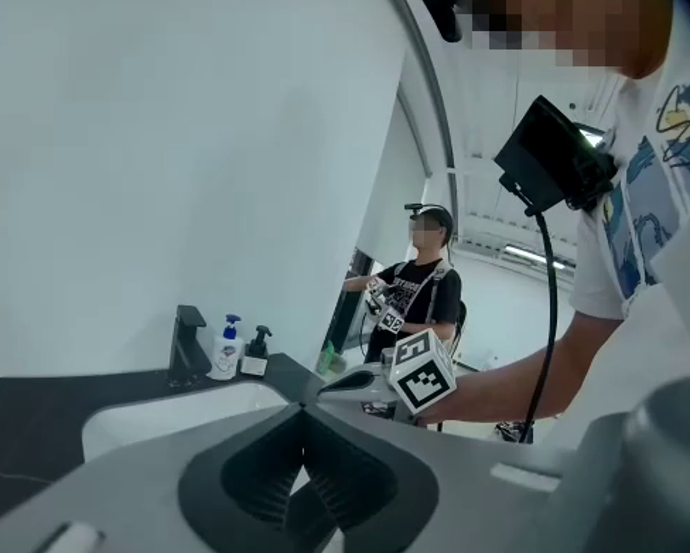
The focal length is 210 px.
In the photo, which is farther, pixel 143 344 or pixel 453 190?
pixel 453 190

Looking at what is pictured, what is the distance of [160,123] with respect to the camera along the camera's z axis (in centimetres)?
26.9

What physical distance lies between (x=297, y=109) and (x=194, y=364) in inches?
27.29

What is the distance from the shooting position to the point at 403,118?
1640 millimetres

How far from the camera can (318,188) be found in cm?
69.3

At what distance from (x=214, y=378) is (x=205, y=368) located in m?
0.17

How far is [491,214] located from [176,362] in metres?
4.52

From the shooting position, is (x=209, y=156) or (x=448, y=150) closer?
(x=209, y=156)

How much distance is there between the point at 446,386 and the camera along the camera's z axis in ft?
0.79

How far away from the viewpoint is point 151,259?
31.8 centimetres

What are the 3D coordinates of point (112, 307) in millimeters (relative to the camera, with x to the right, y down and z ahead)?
(-437, 46, 258)

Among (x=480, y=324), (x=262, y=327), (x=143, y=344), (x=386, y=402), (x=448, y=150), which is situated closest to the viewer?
(x=386, y=402)

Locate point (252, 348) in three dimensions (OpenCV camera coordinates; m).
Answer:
(-0.245, 0.193, 0.512)

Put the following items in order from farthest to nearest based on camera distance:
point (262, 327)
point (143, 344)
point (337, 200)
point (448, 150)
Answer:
1. point (448, 150)
2. point (337, 200)
3. point (262, 327)
4. point (143, 344)

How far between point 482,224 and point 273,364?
448.9 centimetres

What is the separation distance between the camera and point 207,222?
16.06 inches

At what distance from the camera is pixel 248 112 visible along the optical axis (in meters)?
0.42

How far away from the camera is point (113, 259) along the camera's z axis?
0.831ft

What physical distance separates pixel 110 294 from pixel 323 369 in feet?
4.11

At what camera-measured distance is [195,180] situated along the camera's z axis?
1.190 feet

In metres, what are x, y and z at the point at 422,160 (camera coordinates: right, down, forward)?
(0.862, -1.263, 2.227)

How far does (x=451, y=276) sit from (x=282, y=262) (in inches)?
34.34

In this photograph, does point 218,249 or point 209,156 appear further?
point 218,249
